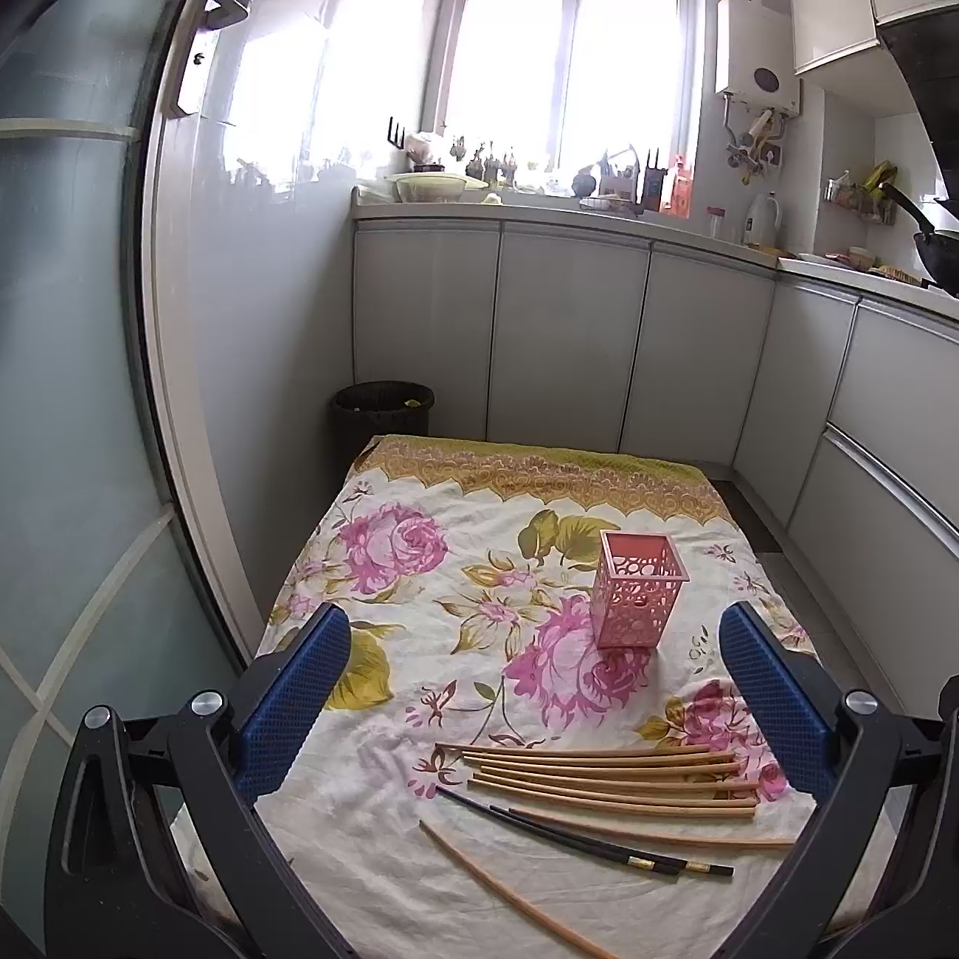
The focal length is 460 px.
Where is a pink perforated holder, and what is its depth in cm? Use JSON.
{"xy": [630, 611], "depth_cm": 42.5}
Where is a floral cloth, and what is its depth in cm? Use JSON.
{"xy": [457, 558], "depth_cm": 54.9}
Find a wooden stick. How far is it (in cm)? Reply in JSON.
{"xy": [568, 800], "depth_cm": 29.0}
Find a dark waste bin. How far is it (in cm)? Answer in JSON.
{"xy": [400, 414], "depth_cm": 98.3}
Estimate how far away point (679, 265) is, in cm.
110.9
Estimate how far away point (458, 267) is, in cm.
109.2
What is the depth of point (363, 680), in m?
0.37
